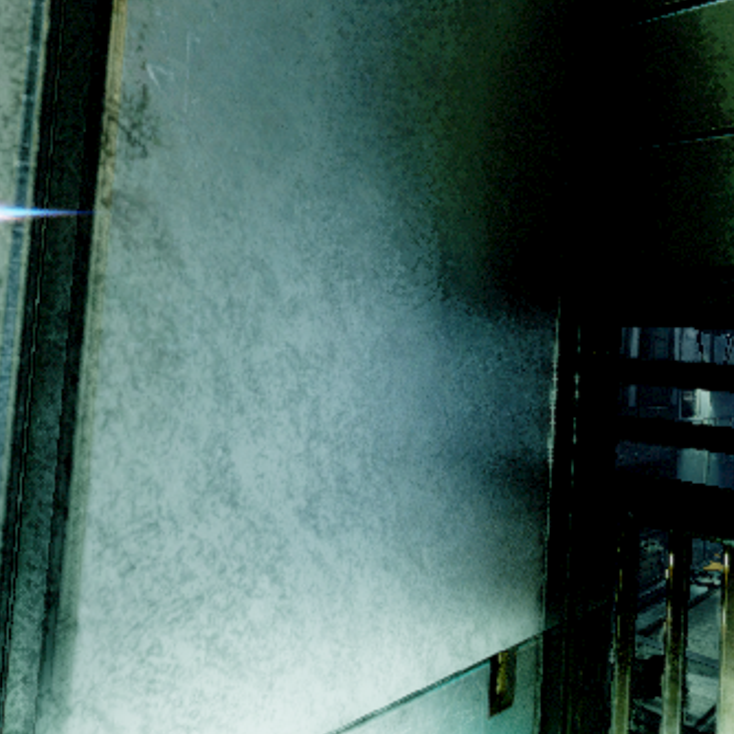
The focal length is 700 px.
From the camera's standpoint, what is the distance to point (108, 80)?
1.08 meters

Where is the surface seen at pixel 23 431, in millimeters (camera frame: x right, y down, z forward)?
(-525, 96, 1039)

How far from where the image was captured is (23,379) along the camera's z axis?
1.03m

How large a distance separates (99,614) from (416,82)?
134 cm

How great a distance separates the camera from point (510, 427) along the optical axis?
210 cm

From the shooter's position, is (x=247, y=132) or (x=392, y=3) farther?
(x=392, y=3)

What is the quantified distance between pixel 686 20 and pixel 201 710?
7.67ft

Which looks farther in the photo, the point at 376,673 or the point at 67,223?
the point at 376,673

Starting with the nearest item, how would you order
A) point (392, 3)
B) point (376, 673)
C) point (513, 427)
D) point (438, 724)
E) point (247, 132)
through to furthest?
point (247, 132)
point (392, 3)
point (376, 673)
point (438, 724)
point (513, 427)

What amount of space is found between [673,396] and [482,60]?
11.9m

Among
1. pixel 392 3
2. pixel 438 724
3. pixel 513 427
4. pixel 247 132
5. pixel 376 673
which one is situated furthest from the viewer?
pixel 513 427

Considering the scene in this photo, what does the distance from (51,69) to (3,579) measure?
78 cm

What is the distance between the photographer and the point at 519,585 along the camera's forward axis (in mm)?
2184

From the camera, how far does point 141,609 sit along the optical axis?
1.21 metres

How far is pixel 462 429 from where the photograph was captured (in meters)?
1.91

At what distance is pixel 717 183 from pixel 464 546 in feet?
4.31

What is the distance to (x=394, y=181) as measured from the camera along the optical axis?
1.64 metres

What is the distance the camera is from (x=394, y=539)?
172cm

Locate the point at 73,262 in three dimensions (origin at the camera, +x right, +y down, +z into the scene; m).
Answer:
(-0.47, -0.17, 1.08)

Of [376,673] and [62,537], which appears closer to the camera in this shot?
[62,537]

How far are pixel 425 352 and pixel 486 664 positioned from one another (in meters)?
0.93

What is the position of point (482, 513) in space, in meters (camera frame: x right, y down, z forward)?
(0.31, 0.39, 2.01)

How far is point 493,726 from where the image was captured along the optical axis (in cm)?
211
